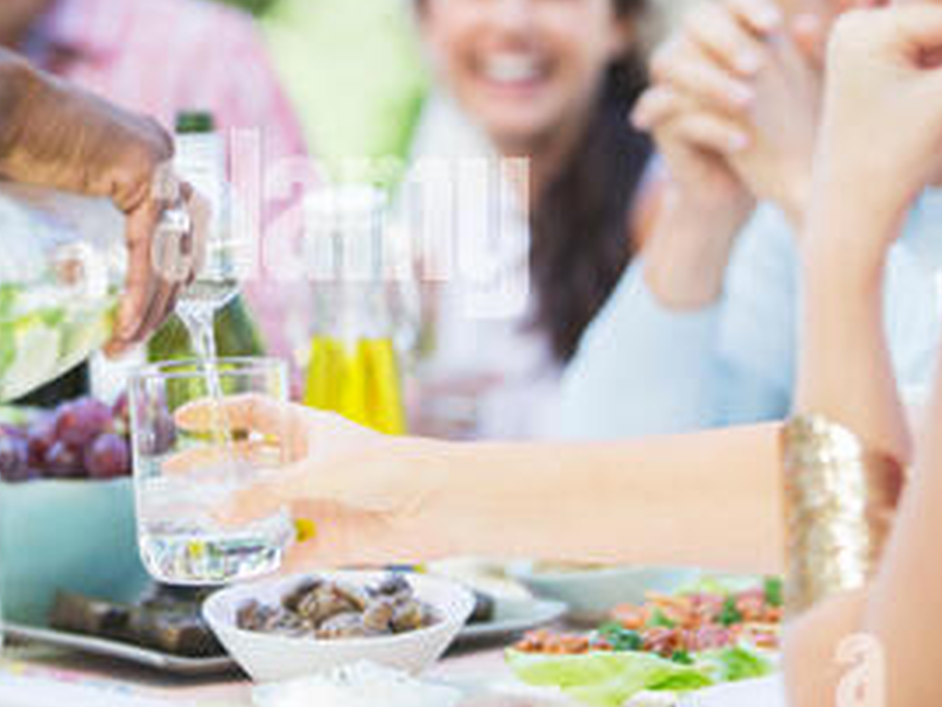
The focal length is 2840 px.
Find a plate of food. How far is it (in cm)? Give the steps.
Position in the image: (194, 642)
Edge pixels: (5, 628), (558, 614)
Size in pixels = sqrt((558 - 5)**2 + (628 - 614)**2) = 553 px
Actual size ~ 29.6 cm
Distance from the camera = focal length * actual size / size in pixels = 2840 * 29.6 / 553 = 152.0 cm
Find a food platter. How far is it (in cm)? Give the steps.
Position in the image: (222, 663)
Edge pixels: (12, 635), (558, 614)
Size in pixels = sqrt((558 - 12)**2 + (635 - 614)**2) = 546 px
Actual size ~ 30.7 cm
Distance from the camera = focal length * actual size / size in pixels = 2840 * 30.7 / 546 = 159.7 cm
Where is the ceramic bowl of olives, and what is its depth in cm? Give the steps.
Position in the image: (337, 621)
Edge pixels: (211, 628), (471, 610)
Size in pixels = sqrt((471 - 211)**2 + (628 - 610)**2) = 261 px
Actual size ~ 13.1 cm
Distance from the camera = focal length * actual size / size in pixels = 2840 * 13.1 / 261 = 142.5 cm
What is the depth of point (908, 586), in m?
1.147
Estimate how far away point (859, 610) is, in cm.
116.8
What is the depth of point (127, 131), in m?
1.441
